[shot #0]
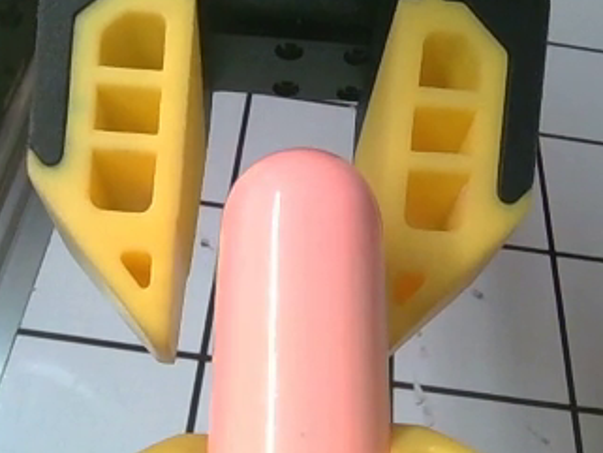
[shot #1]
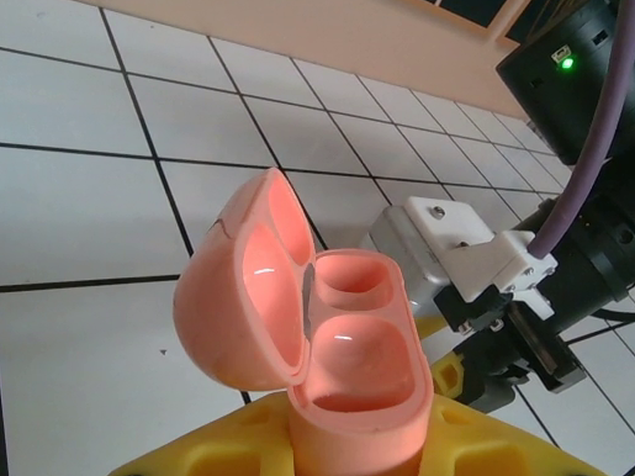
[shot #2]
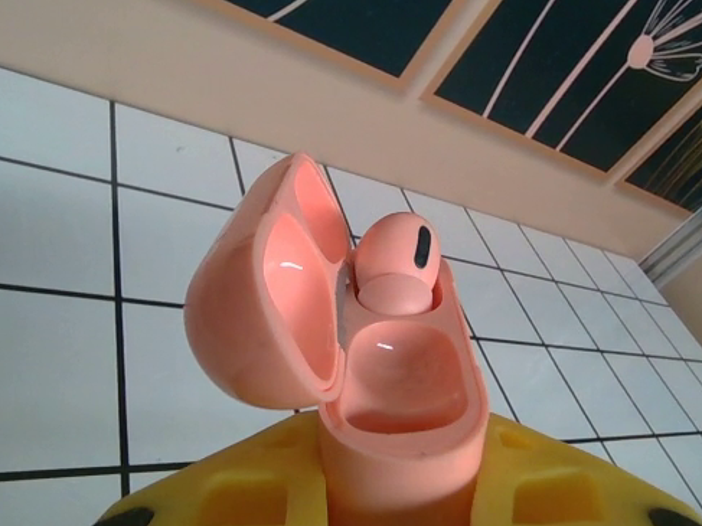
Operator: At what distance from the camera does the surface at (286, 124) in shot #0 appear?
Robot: roughly 493mm
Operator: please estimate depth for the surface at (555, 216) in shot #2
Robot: roughly 750mm
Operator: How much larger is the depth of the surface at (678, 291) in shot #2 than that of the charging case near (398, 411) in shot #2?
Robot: roughly 817mm
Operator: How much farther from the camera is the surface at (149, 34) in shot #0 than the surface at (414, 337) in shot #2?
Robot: 40mm
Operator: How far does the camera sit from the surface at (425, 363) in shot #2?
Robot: roughly 83mm
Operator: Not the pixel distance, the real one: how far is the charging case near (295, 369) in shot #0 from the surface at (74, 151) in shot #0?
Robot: roughly 60mm
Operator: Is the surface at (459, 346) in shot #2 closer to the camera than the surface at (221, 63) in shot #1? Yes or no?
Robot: yes
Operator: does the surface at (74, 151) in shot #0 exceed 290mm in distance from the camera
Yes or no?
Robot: no
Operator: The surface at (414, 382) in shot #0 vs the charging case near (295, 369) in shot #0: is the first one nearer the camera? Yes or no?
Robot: no
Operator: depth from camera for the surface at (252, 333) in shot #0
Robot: roughly 84mm
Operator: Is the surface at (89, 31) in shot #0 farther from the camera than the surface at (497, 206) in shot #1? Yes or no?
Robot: no
